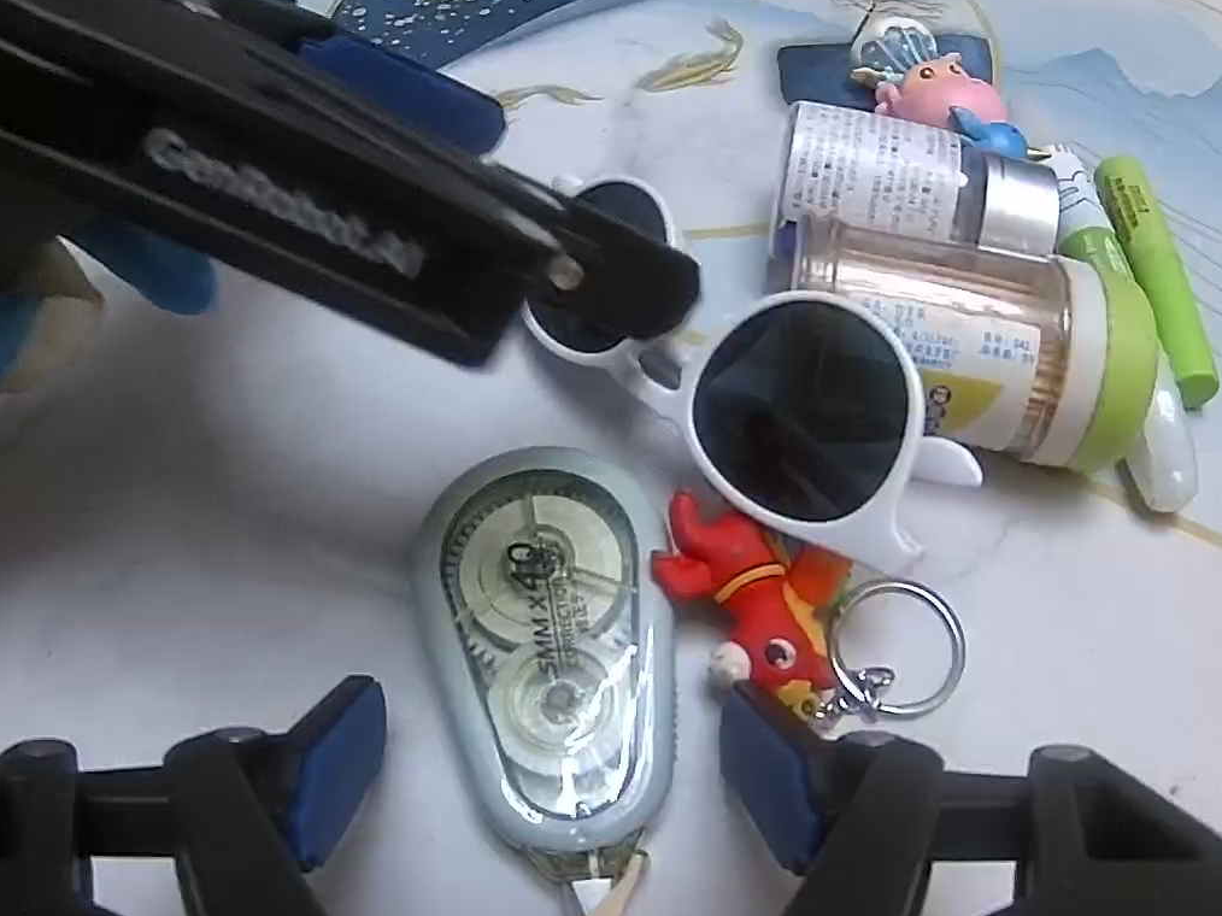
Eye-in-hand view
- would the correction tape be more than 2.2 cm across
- Yes.
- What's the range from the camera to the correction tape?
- ~16.8 cm.
